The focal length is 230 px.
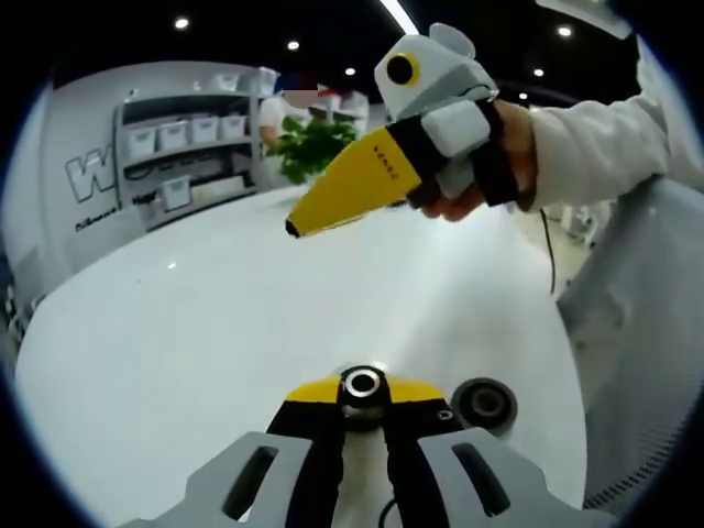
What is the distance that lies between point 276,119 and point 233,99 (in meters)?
1.259

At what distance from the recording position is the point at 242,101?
1835 millimetres

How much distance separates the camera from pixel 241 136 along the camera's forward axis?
1826mm

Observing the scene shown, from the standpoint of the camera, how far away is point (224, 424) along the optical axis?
4.17 inches

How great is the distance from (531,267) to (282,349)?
0.338 metres

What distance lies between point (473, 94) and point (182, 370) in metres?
0.289

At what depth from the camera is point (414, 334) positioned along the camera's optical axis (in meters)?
0.183

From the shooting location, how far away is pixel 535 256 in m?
0.306

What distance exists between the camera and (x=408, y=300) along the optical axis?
22.5 centimetres

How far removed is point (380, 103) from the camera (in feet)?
13.625

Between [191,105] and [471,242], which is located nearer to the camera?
[471,242]

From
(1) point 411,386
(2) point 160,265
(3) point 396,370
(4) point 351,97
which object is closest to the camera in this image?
(1) point 411,386

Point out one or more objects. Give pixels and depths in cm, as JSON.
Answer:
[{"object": "metal wheel", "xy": [363, 384], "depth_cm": 11.7}]

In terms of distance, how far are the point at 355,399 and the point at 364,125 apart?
5.038 m

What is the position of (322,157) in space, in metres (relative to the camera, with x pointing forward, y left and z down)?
(0.670, 0.112, -0.353)

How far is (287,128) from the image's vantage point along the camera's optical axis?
0.677 metres

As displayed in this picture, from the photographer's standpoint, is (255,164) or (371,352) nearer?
(371,352)

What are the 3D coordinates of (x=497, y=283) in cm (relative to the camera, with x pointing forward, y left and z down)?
(24.5, -16.8, 1.6)
